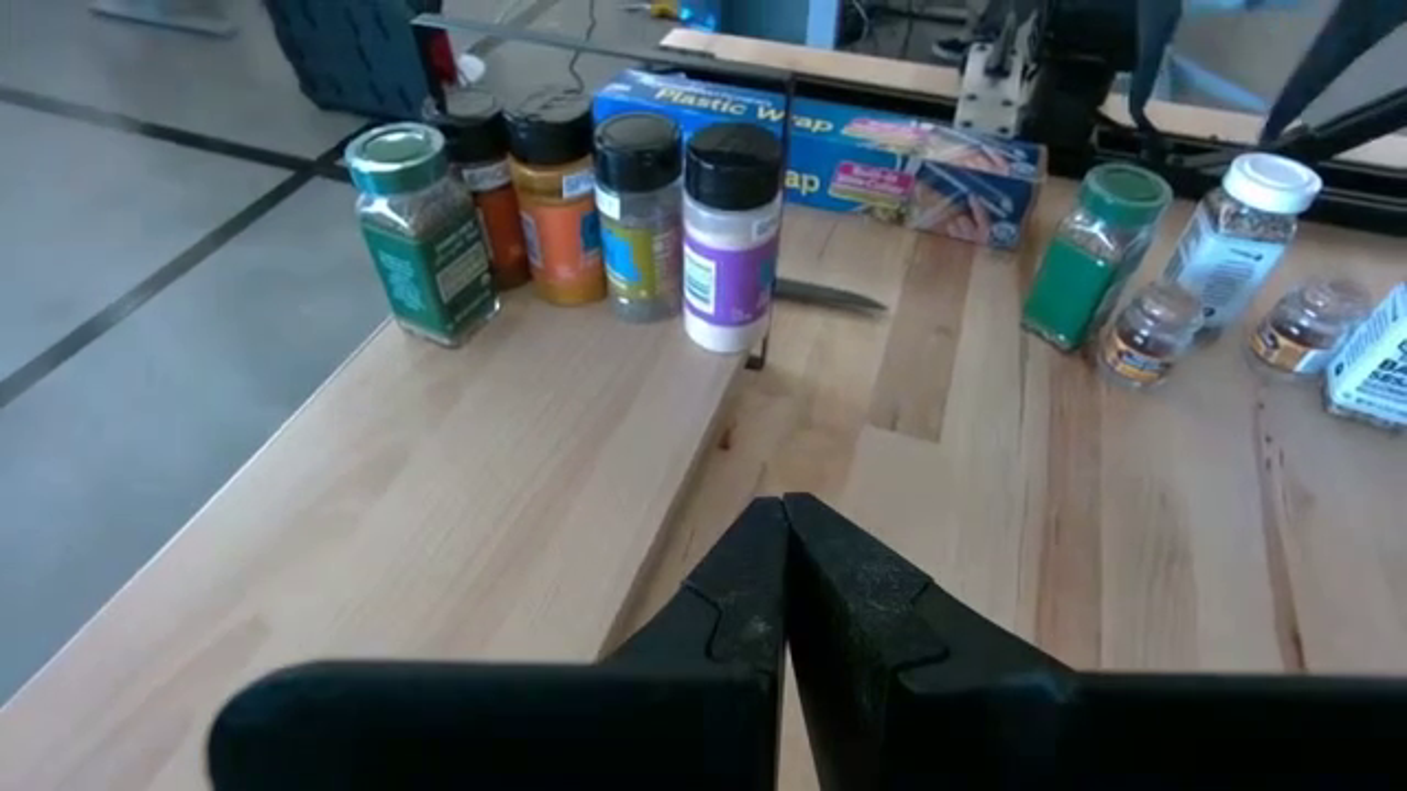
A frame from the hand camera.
<question>I'm wondering whether the green-lidded jar seen at [427, 244] is less wide than 3 centimetres. Answer yes or no.</question>
<answer>No</answer>
<question>Guess the length of the green-lidded jar seen at [427, 244]. Roughly is fine.</question>
<answer>Approximately 11 centimetres.</answer>
<question>Could you work out the distance between the green-lidded jar seen at [427, 244] and the purple label seen at [730, 275]? Roughly is fine.</question>
<answer>Roughly 15 centimetres.</answer>
<question>Find the distance between the green-lidded jar seen at [427, 244] and the camera. Roughly is fine.</question>
<answer>Approximately 34 centimetres.</answer>
<question>Along the viewing direction, how far away is the purple label seen at [730, 275]? Roughly is fine.</question>
<answer>Roughly 35 centimetres.</answer>
